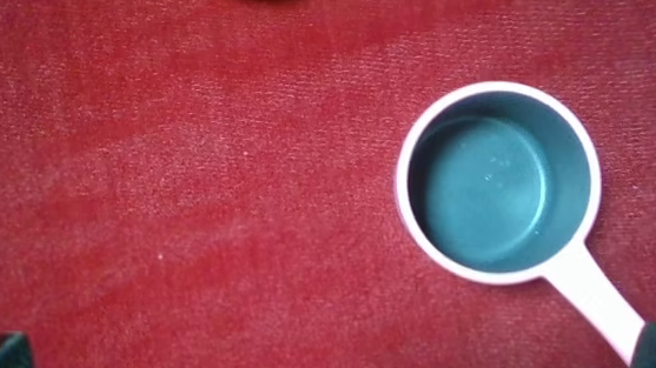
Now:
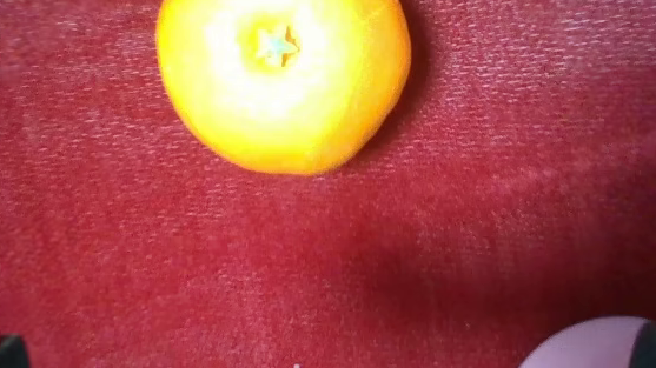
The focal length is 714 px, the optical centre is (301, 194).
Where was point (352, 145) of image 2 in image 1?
out of view
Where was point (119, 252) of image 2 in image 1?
[118, 66]
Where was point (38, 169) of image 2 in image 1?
[66, 6]
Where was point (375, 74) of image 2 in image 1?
out of view
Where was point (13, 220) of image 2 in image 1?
[44, 42]
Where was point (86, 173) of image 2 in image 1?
[99, 9]
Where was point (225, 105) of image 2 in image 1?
out of view
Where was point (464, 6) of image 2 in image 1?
out of view
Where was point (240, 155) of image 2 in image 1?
out of view
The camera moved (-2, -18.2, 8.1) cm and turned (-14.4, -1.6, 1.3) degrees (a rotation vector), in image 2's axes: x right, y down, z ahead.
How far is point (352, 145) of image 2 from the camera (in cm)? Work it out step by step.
Match in image 1: out of view, so can't triangulate
Depth ≈ 21.6 cm
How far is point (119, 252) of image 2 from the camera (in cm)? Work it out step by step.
Match in image 1: (118, 66)
Lens distortion: small
Corrected for the turn = (118, 66) rotated by (14.4, 1.6, -1.3) degrees = (120, -126)
Disparity in y = -126 - 252 = -378 px
Pixels from centre = -126 - 194 = -320 px
Depth = (focal length × move down - pixels from centre × move ahead) / disparity = (714 × (-18.2) - (-320) × 8.1) / (-378) = (-12994.8 - (-2592)) / (-378) = -10402.8 / (-378) = 27.5 cm
